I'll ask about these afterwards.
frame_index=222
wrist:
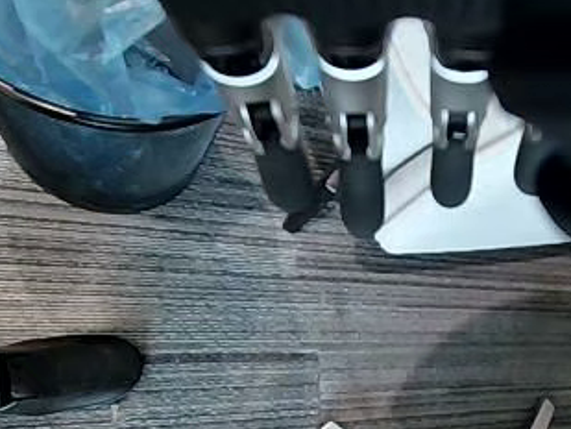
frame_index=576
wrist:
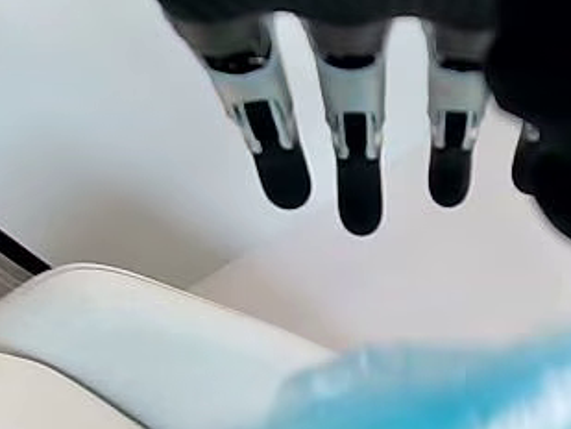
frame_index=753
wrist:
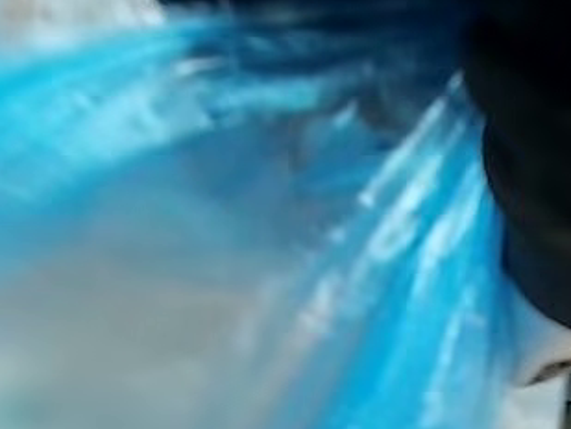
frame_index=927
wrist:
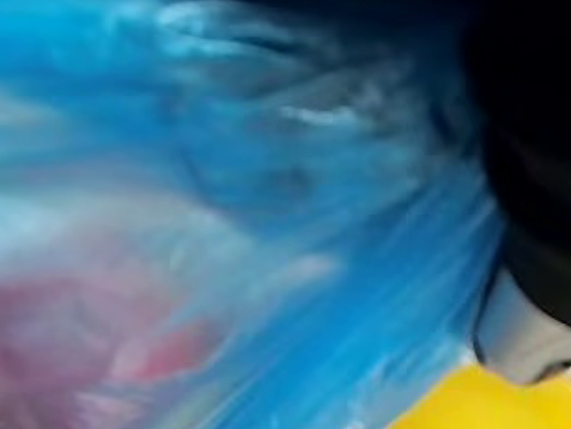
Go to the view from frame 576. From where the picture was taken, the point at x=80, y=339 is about 29.2 inches away.
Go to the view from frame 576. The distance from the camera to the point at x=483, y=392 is 5.2 inches.
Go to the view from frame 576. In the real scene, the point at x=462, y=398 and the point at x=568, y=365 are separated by 1.1 inches, point to point.
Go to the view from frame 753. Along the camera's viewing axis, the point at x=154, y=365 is 5.3 inches out.
